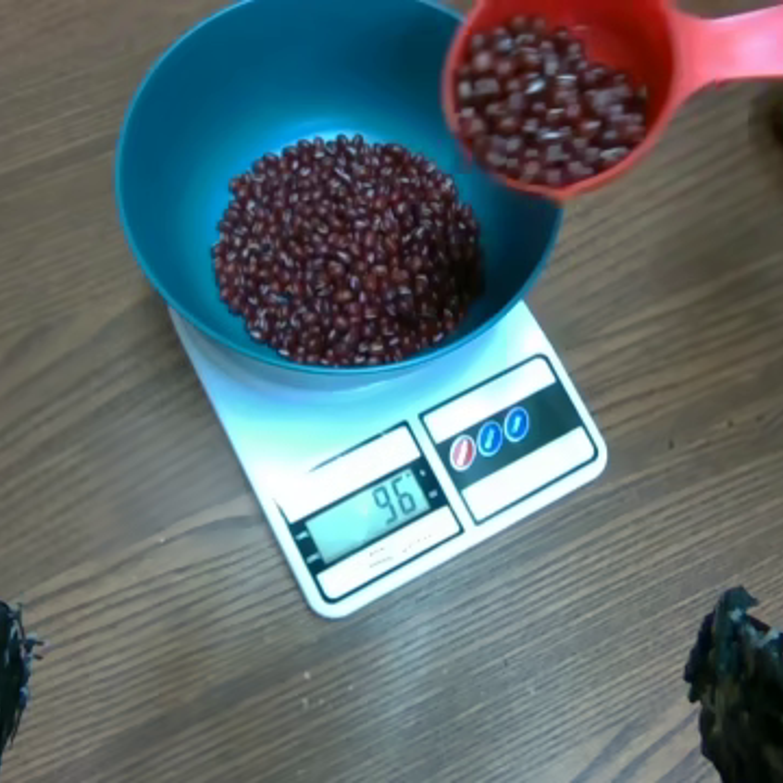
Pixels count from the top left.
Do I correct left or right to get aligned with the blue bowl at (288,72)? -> left
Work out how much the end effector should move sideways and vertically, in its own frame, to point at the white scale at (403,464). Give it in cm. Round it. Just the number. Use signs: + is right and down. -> 2, 10
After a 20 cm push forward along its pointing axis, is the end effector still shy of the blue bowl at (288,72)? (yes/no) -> yes
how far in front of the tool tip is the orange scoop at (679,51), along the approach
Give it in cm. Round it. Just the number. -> 14
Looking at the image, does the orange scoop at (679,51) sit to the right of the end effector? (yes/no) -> yes
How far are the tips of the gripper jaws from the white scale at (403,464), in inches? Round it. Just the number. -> 9
